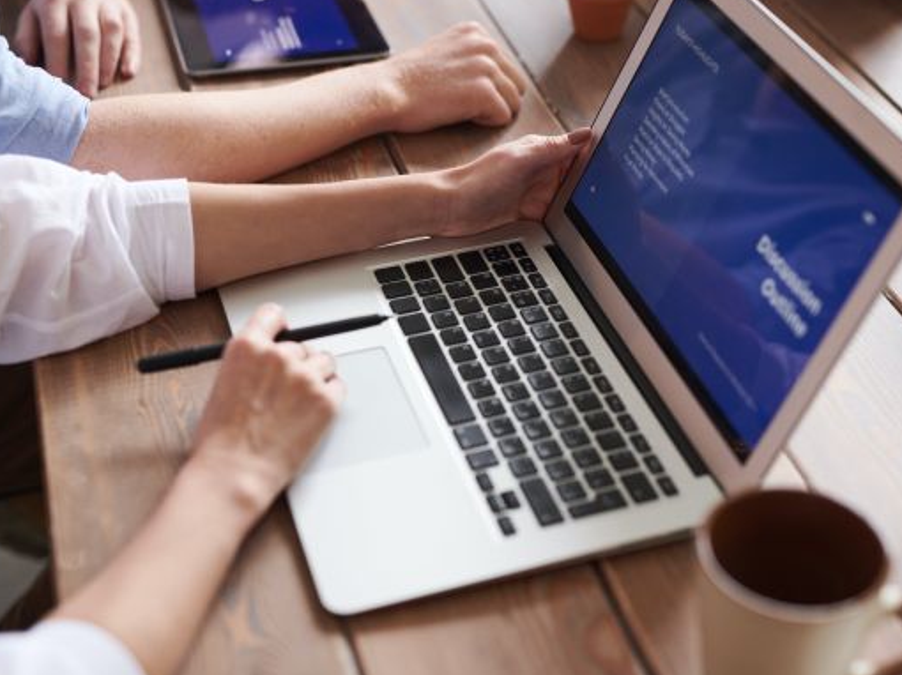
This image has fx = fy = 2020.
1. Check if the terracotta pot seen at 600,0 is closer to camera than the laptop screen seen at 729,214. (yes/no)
no
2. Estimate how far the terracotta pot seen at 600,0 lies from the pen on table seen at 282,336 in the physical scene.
460 millimetres
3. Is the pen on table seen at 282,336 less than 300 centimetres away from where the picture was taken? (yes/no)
yes
